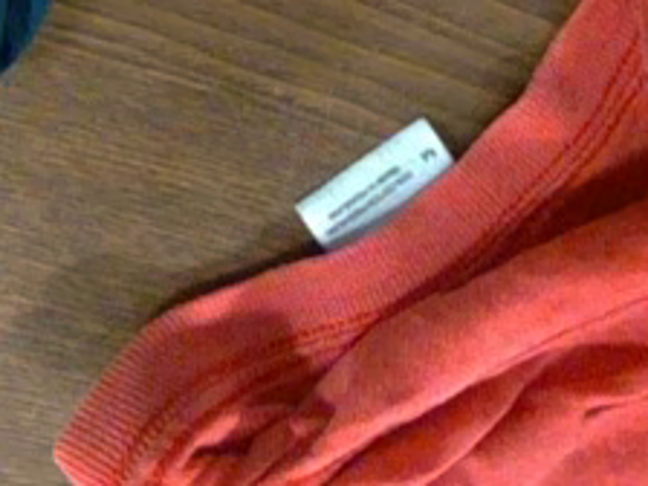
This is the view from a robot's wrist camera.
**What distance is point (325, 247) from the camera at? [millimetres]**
Close to 202 millimetres.

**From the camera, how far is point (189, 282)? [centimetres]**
20.1 centimetres from the camera.

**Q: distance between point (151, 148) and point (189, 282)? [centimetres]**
Approximately 3.0 centimetres.

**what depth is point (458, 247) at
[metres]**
I'd say 0.199 metres.

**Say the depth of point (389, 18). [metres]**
Roughly 0.188 metres.

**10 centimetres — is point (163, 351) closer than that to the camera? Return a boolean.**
False

